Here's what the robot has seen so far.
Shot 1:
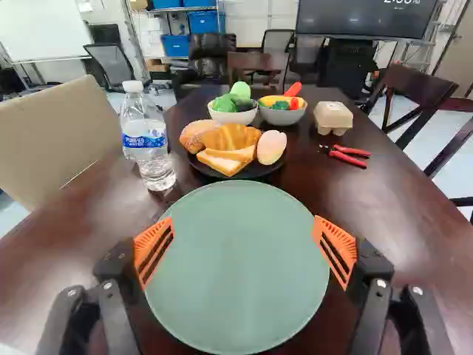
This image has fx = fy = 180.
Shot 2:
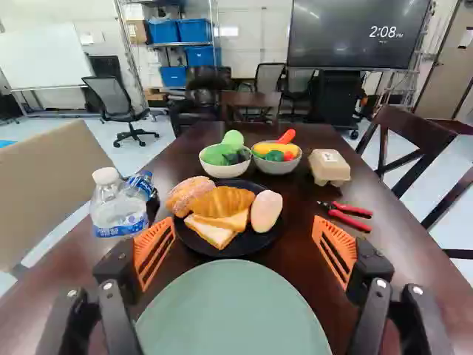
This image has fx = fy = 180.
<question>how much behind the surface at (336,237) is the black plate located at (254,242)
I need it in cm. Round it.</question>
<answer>21</answer>
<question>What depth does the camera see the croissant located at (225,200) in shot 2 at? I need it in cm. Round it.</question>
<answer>35</answer>
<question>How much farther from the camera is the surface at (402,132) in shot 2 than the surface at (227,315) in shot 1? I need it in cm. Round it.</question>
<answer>45</answer>
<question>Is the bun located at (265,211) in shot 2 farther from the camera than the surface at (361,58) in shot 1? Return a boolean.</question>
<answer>false</answer>
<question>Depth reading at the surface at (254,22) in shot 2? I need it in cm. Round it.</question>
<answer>273</answer>
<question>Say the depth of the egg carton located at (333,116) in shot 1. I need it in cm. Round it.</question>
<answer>51</answer>
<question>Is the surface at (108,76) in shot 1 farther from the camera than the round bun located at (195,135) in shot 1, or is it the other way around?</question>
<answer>surface at (108,76) in shot 1</answer>
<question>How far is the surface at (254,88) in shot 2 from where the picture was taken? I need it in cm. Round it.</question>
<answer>276</answer>
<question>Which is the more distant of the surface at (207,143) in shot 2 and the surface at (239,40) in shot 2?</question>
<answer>surface at (239,40) in shot 2</answer>
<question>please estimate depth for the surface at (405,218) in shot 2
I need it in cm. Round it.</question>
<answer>41</answer>
